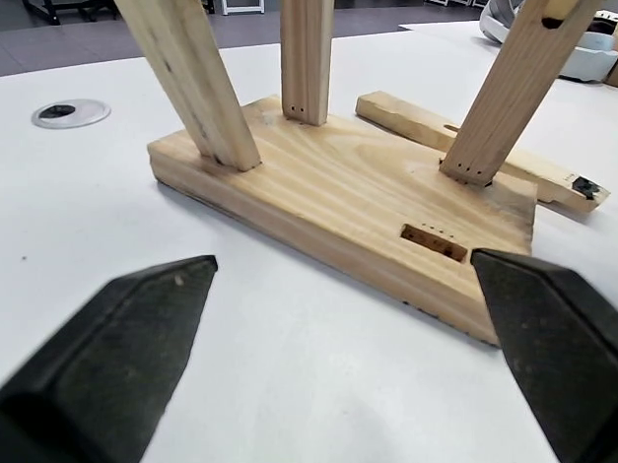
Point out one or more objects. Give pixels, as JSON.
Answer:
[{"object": "round cable port", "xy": [70, 112]}]

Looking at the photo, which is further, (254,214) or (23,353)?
(254,214)

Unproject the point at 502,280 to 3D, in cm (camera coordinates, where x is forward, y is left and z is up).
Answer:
(7.8, -5.2, -1.3)

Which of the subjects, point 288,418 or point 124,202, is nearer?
point 288,418

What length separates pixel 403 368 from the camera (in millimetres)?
141

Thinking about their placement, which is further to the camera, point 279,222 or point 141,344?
point 279,222

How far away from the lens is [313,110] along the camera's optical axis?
252 mm

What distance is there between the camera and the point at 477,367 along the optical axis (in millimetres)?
145

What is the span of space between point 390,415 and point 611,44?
0.74m

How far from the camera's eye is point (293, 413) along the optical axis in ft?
0.41

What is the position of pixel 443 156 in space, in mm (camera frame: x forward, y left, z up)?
(244, -109, 61)

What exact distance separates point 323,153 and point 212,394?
17.2cm

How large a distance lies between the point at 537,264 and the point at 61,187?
0.27m

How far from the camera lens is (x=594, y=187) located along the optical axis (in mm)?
238

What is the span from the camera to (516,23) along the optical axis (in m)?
0.17

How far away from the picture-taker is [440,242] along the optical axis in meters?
0.17

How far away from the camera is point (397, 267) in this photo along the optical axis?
6.17 inches

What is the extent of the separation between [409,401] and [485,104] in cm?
18.4
